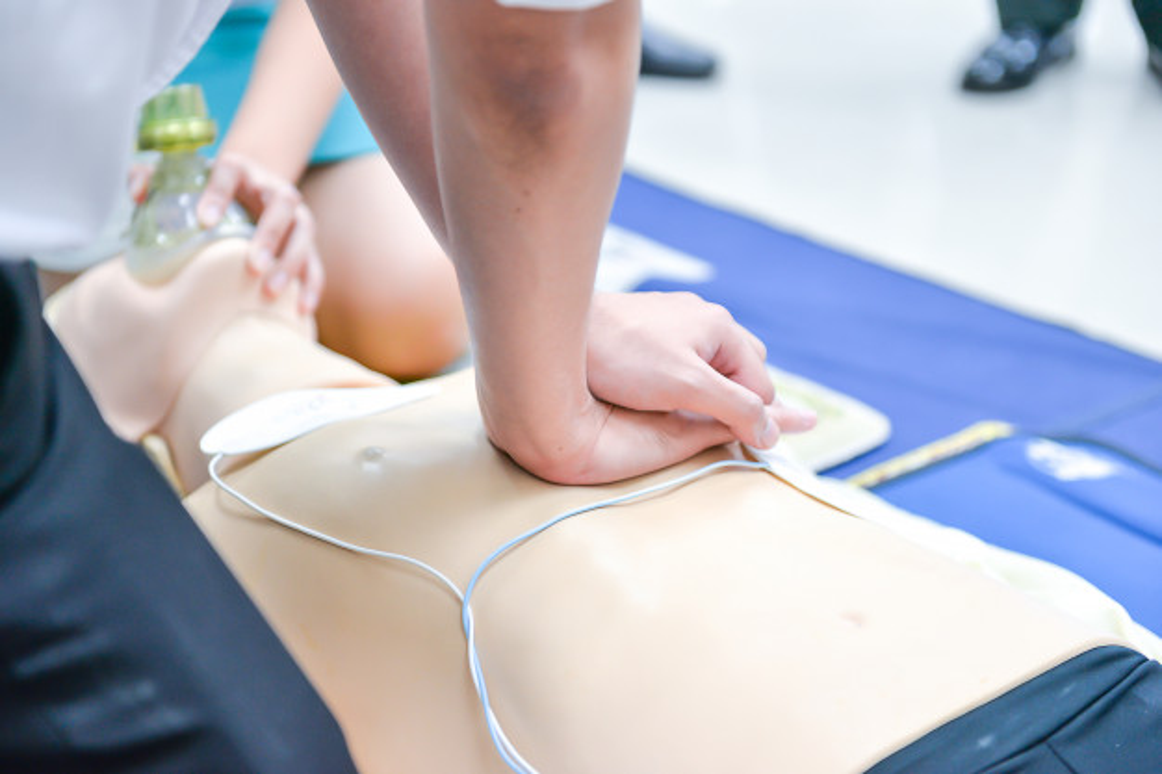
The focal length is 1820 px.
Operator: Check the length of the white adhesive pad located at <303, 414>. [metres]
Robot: About 0.16 metres
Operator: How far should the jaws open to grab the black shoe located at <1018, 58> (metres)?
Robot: About 0.08 metres
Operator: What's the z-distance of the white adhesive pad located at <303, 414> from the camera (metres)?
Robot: About 1.18 metres
